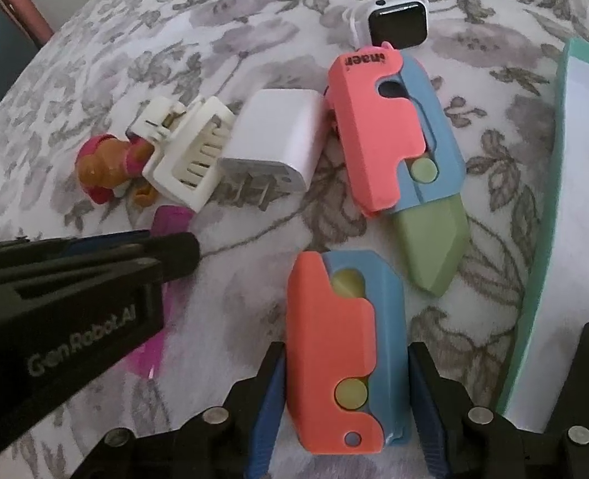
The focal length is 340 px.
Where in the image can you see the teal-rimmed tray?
(568, 104)

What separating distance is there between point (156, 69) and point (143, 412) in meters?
0.24

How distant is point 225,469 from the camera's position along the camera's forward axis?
0.202ft

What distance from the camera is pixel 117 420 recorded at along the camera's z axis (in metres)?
0.14

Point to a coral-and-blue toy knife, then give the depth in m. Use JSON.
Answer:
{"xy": [343, 359], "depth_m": 0.099}

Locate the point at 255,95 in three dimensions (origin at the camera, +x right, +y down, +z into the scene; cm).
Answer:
(-2.0, -6.8, 15.1)

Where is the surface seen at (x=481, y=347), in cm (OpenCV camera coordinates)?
(6.9, 4.0, 10.8)

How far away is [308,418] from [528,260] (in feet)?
0.34

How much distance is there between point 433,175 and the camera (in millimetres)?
116

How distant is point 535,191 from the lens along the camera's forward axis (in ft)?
0.40

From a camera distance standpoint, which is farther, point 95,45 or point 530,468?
point 95,45

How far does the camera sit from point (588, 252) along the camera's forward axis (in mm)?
103

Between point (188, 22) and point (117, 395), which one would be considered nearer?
point (117, 395)

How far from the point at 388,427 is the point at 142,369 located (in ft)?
0.35

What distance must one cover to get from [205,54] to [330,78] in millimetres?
144

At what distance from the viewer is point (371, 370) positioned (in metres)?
0.10

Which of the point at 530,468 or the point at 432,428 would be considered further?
the point at 432,428

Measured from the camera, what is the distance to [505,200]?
0.413ft

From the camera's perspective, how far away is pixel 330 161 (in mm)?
156
